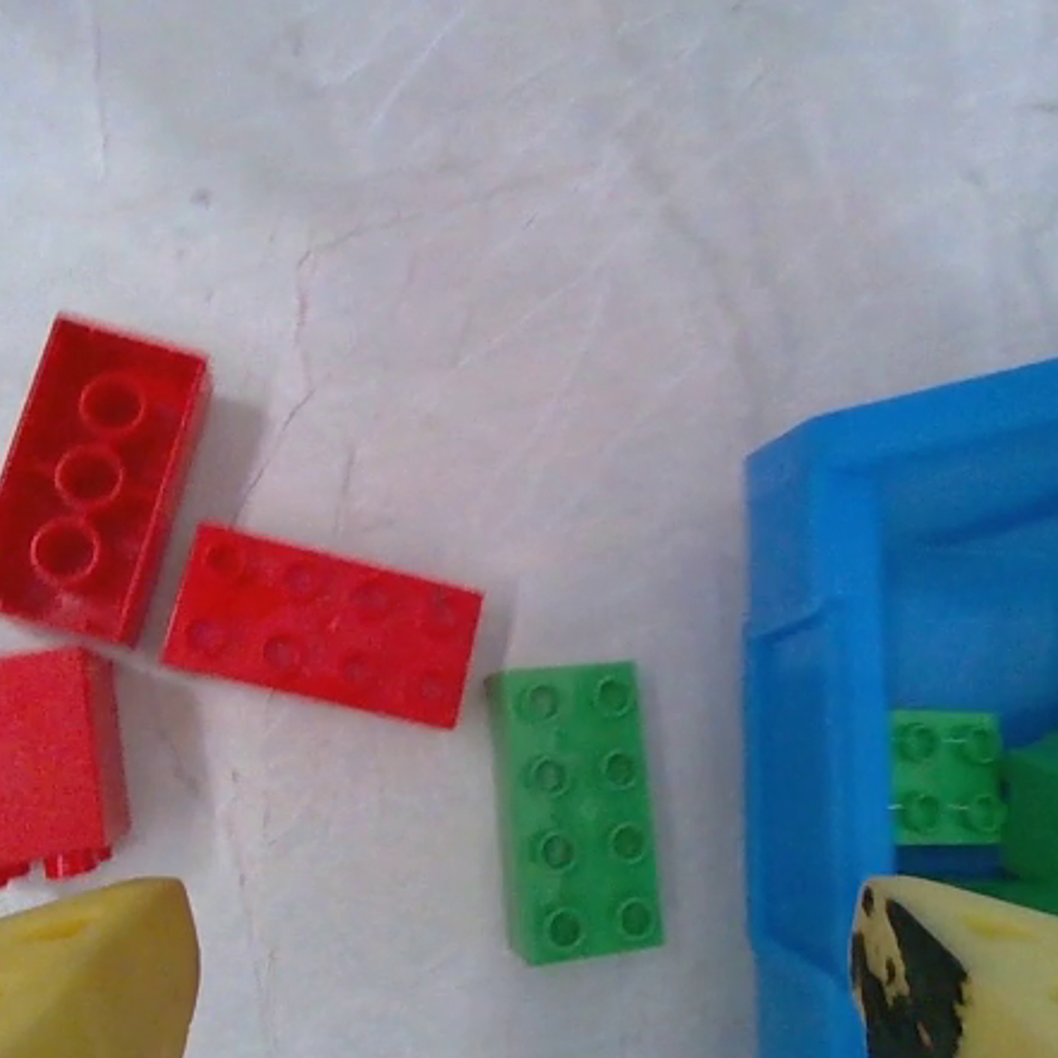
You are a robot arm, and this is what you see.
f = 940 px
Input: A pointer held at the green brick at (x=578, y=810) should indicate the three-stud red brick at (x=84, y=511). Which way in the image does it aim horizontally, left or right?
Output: left
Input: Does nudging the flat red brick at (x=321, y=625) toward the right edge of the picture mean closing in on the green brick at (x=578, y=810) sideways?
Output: yes
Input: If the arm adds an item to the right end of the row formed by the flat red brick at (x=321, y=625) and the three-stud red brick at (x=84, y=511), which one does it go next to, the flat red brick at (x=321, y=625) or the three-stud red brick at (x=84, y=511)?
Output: the flat red brick
